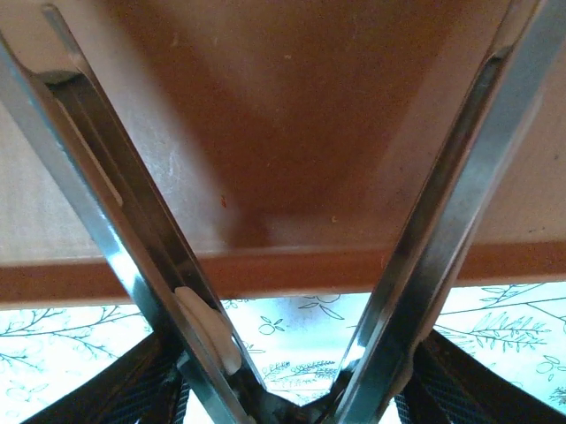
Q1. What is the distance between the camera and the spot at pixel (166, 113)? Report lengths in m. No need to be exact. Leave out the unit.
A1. 0.09

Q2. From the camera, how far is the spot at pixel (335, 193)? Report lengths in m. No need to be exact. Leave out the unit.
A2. 0.10

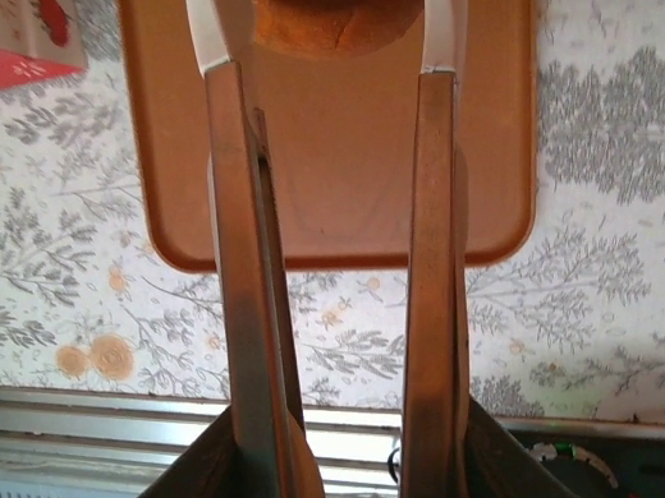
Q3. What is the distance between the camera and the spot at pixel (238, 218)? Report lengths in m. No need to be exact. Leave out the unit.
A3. 0.09

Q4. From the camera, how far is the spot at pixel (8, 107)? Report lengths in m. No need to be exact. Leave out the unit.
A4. 0.39

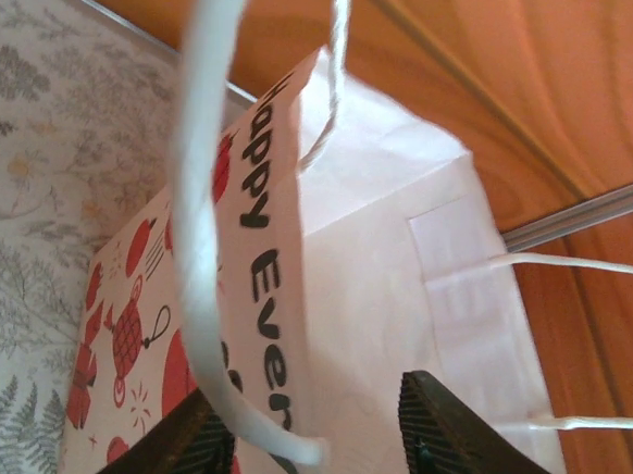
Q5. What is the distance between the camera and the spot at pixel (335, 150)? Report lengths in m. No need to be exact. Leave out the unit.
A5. 0.21

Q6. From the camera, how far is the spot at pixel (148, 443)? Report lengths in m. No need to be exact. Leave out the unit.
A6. 0.06

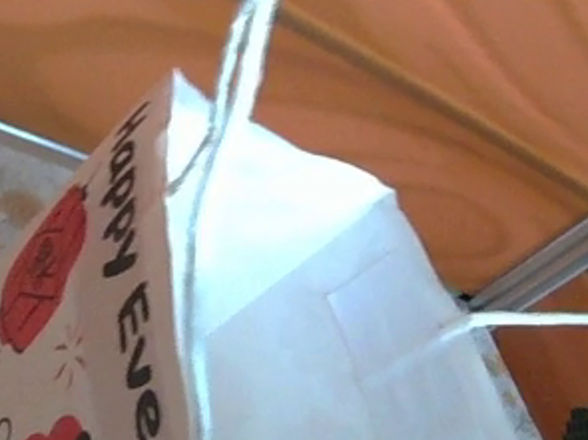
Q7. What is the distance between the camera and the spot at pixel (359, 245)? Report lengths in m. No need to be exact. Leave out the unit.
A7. 0.31

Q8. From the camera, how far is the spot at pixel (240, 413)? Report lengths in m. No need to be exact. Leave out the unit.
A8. 0.34

